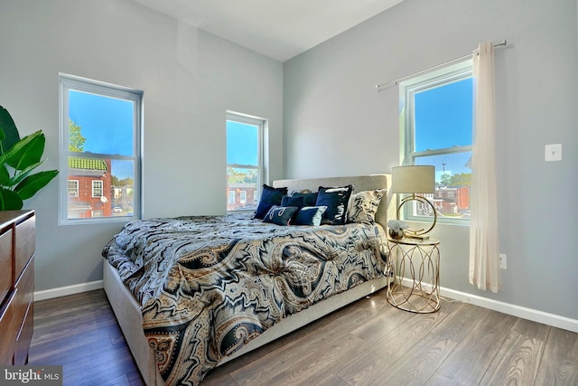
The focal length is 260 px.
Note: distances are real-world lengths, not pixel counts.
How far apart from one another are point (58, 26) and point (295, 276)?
127 inches

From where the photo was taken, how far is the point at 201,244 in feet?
4.96

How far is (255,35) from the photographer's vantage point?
3539 mm

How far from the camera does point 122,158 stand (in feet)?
9.83

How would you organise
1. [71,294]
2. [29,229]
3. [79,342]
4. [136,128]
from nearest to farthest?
[29,229], [79,342], [71,294], [136,128]

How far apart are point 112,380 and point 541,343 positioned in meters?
2.62

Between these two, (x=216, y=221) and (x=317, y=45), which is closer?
(x=216, y=221)

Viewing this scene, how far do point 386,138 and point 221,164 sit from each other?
2.15 metres

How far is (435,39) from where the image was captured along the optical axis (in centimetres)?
258

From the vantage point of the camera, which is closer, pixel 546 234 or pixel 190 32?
pixel 546 234

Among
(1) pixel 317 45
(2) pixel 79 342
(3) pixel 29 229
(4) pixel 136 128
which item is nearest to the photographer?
(3) pixel 29 229

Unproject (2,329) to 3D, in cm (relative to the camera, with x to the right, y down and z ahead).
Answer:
(-82, 39, 74)

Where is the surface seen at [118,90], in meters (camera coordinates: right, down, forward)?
(-1.93, -1.16, 2.96)

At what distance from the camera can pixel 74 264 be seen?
8.64 feet

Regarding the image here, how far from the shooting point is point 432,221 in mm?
2670

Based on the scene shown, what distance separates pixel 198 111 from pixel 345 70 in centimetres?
199

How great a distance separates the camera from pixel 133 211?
3068 mm

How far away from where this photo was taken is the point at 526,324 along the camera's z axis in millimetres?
1991

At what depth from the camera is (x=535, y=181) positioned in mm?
2047

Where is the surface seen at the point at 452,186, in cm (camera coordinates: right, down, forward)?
(161, -6, 257)

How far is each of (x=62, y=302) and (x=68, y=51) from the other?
2406mm

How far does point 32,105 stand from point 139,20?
143 centimetres

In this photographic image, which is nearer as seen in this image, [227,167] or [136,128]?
[136,128]
